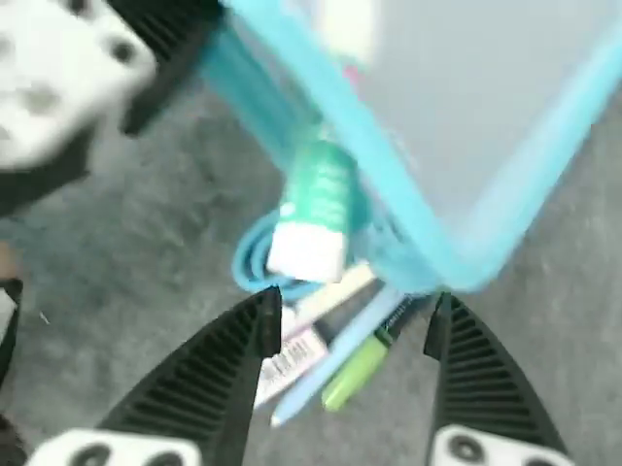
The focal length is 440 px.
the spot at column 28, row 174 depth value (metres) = 0.083
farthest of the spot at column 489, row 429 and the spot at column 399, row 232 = spot at column 399, row 232
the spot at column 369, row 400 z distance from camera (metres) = 0.224
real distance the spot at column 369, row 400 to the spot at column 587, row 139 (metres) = 0.172
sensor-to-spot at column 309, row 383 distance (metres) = 0.214
